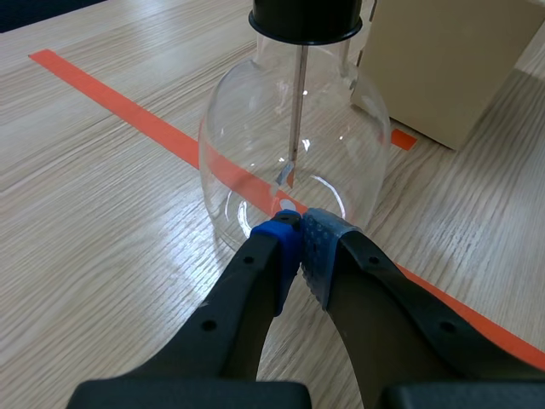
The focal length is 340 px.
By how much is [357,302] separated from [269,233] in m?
0.03

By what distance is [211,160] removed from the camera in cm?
14.6

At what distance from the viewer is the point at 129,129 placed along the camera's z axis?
0.25 meters

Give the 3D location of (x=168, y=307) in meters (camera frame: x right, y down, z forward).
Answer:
(-0.054, 0.048, 0.168)

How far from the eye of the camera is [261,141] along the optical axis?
5.16 inches

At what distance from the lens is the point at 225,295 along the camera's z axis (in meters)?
0.08

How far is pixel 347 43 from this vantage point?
118mm

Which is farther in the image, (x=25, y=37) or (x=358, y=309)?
(x=25, y=37)

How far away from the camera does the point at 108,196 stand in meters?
0.21

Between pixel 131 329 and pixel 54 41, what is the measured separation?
31.7 cm

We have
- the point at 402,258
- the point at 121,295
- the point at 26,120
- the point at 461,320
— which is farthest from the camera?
the point at 26,120

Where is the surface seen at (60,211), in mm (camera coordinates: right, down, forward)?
(-130, 0, 200)

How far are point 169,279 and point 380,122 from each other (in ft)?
0.43

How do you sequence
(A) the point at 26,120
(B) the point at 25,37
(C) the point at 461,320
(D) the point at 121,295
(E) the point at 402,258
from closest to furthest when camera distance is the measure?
1. (C) the point at 461,320
2. (D) the point at 121,295
3. (E) the point at 402,258
4. (A) the point at 26,120
5. (B) the point at 25,37

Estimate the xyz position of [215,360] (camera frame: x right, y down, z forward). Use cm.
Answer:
(-1.0, 2.6, 5.8)

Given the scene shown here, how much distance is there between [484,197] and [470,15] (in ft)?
0.37

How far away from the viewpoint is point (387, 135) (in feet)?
0.51

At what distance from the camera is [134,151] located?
0.24 m

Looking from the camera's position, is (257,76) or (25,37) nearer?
(257,76)

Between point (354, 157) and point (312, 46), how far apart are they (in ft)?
0.17

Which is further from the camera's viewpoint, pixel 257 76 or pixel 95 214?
pixel 95 214

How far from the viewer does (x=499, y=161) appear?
0.25m

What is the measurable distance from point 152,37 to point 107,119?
0.446 ft
